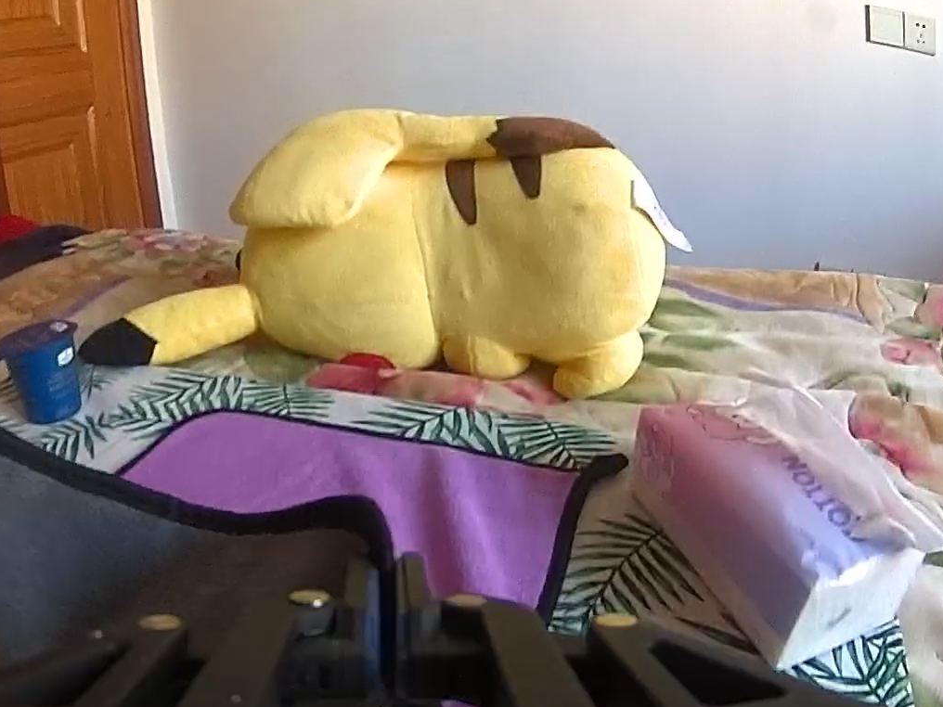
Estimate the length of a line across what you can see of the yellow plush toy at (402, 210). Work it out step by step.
Physical size ≈ 22.1 cm
Edges: (390, 363), (411, 112)
Size in pixels = sqrt((411 - 390)^2 + (363 - 112)^2) = 252 px
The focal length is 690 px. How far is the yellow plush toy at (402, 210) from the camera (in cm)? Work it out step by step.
Depth = focal length * physical size / size in pixels = 690 * 22.1 / 252 = 60.5 cm
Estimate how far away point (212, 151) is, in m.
1.816
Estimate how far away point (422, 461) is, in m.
0.418
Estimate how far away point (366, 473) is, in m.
0.410
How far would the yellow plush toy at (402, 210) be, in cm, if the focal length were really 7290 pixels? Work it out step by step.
Depth = focal length * physical size / size in pixels = 7290 * 22.1 / 252 = 639.3 cm
